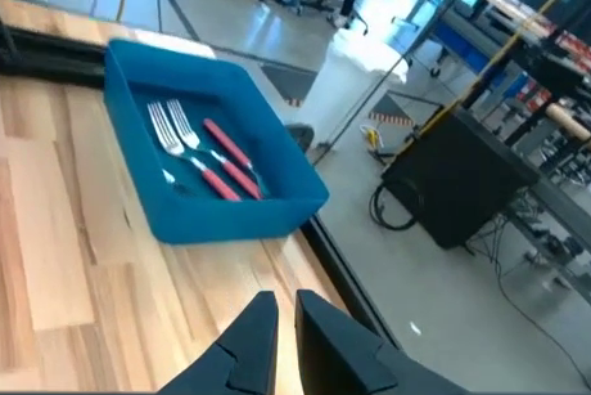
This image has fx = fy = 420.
**Exercise: find the lateral displacement from the fingertips to the blue tray at (226, 225). In centimetres, please.**
left: 3.3 cm

**Does the TCP fall short of the blue tray at (226, 225) after 60 cm along its heading?**
no

